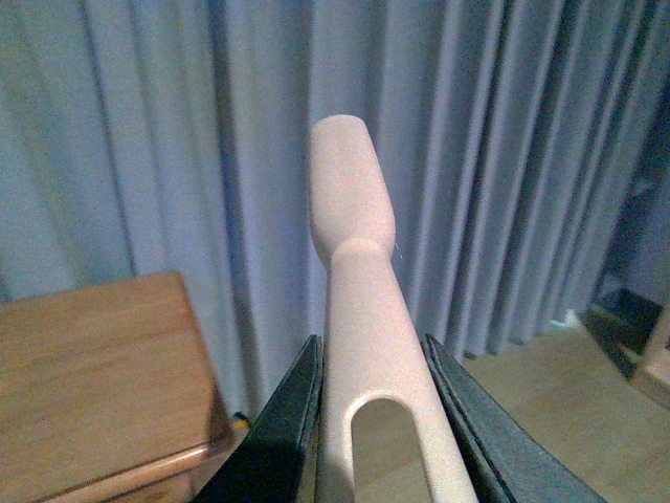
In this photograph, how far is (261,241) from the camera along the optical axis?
829 millimetres

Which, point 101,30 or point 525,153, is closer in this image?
point 101,30

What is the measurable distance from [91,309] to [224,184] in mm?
305

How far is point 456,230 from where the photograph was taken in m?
1.018

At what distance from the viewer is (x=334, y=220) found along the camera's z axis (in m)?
0.140

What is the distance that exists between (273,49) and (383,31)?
204mm

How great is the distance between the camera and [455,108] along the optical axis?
874 millimetres

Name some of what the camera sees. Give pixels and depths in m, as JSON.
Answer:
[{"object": "pale handle", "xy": [355, 200], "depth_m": 0.145}]

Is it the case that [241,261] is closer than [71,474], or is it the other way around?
[71,474]

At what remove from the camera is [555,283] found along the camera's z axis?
134.8cm

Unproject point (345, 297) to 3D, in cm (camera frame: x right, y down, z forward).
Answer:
(0.3, 1.0, 10.4)

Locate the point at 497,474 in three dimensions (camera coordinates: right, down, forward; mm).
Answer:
(24, 33, 62)

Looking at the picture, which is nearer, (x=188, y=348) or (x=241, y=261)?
(x=188, y=348)

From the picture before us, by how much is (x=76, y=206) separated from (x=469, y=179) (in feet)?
2.586

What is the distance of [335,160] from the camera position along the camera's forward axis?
16.6 centimetres

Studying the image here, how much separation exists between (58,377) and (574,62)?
3.818 ft

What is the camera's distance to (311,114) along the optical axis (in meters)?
0.753

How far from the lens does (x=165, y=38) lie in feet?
2.007
